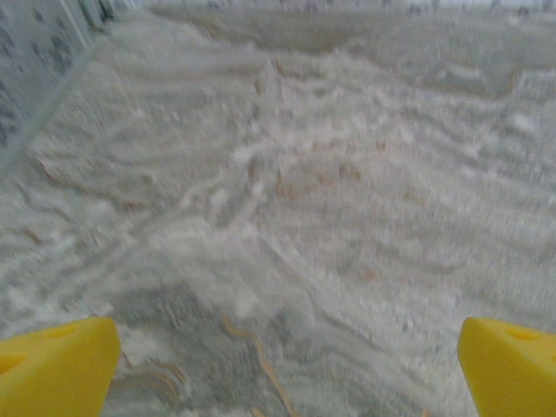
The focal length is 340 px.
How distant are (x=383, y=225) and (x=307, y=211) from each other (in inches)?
1.76

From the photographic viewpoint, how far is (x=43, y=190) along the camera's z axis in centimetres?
21.5

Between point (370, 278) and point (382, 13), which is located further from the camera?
point (382, 13)

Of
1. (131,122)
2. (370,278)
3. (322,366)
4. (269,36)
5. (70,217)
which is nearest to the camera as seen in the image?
(322,366)

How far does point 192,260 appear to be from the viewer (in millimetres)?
186

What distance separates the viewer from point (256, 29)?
1.066ft

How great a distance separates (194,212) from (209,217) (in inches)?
0.41

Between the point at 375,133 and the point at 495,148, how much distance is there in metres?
0.080

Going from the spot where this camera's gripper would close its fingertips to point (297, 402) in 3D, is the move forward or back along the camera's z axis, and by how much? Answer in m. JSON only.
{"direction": "forward", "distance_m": 0.052}

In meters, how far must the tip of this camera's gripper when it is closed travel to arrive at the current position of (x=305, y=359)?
0.072

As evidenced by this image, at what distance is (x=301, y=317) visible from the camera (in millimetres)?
166

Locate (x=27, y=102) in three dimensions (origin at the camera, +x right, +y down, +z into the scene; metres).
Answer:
(-0.199, -0.085, 0.270)

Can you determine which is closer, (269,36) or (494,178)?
(494,178)

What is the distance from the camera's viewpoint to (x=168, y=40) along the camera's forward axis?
0.318 metres

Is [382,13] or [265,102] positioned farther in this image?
[382,13]

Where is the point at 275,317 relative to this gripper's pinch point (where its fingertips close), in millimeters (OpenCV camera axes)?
(-2, 19, 74)

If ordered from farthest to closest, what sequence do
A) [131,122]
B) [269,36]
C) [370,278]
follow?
[269,36]
[131,122]
[370,278]

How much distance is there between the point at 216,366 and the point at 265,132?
0.508ft

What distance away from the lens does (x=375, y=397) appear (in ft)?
0.479

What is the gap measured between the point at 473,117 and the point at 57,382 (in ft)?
0.916

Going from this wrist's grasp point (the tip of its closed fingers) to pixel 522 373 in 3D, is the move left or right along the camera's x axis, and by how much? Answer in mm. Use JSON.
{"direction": "right", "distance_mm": 49}

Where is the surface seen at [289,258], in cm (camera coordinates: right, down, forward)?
(0.7, 2.7, 18.5)

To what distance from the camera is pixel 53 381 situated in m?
0.070

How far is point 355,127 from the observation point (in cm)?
24.4

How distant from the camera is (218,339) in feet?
0.529

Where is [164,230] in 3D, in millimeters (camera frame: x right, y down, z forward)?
(-64, 13, 197)

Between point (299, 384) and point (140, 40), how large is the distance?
1.056 feet
